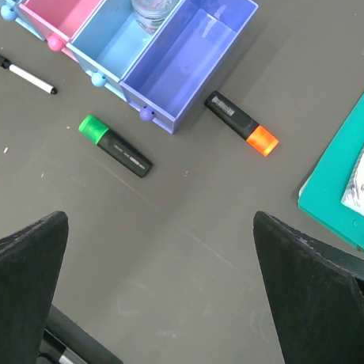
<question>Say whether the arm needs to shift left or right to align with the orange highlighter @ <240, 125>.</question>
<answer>right</answer>
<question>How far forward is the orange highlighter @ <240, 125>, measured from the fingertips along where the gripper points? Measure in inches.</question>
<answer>8.8 in</answer>
